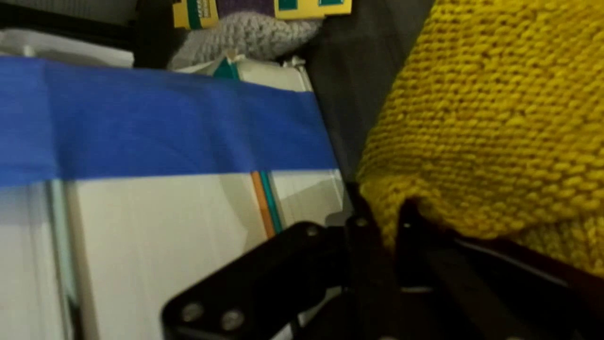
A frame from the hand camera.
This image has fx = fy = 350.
The straight-line distance between the surface at <171, 13> and the surface at <267, 166> is 21 cm.
The distance between the lens and the surface at <255, 112> is 17 cm.
The camera's distance to the surface at <355, 108> comes out to 18 cm.
From the camera's viewpoint, the farther of the surface at <171, 13> and the surface at <278, 99> is the surface at <171, 13>.
A straight line from the surface at <46, 221> to the surface at <355, 108> would be 14 cm long.
Measured from the camera, the surface at <113, 233> is 12 cm away.
The straight-line distance between the surface at <278, 99> and the surface at <113, 233> is 10 cm.
